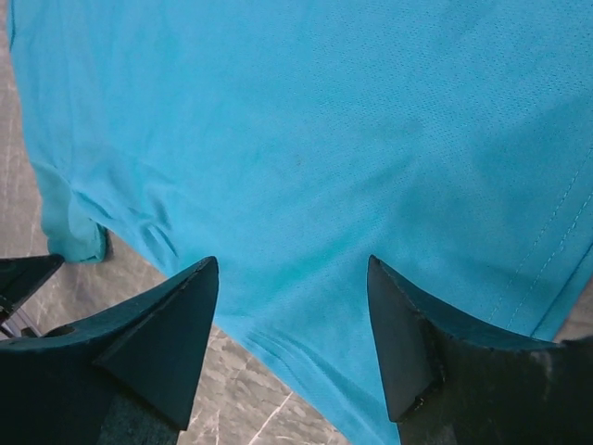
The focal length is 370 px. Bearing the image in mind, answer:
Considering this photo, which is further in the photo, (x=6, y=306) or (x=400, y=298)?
(x=6, y=306)

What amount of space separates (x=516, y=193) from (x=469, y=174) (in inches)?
0.83

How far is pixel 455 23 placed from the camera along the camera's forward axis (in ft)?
0.523

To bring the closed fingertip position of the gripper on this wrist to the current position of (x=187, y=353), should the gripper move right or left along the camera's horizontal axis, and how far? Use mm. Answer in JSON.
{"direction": "left", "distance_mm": 31}

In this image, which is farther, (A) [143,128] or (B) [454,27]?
(A) [143,128]

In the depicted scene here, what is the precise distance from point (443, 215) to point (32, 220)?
55.8cm

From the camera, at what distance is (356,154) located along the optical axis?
0.648 ft

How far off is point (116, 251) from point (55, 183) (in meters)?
0.140

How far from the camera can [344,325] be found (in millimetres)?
218

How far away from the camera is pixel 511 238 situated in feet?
0.523

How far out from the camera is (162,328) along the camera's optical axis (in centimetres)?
9.3

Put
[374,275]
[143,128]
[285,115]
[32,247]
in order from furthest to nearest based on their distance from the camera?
[32,247] → [143,128] → [285,115] → [374,275]

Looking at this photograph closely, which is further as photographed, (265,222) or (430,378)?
(265,222)

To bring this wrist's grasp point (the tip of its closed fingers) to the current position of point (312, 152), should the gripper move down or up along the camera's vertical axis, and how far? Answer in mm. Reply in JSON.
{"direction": "up", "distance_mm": 58}

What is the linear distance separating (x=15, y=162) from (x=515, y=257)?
0.623 metres

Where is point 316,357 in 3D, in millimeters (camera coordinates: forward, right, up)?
(234, 8, -88)

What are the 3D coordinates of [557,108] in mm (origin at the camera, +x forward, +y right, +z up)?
(143, 100, 44)

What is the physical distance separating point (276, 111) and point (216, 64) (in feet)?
0.207

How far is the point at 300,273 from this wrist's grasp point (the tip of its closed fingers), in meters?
0.084

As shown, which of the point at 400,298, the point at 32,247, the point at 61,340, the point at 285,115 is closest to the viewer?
the point at 61,340

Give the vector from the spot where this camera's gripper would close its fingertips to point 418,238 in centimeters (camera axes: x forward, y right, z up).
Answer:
(3.5, 6.3, 0.9)

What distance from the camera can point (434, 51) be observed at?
0.166m

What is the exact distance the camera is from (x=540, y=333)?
6.22 inches

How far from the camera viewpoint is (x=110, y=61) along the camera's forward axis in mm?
324

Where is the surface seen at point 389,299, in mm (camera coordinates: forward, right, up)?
(110, 26, -24)

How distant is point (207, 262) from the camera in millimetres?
136

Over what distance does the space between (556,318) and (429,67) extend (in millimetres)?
124
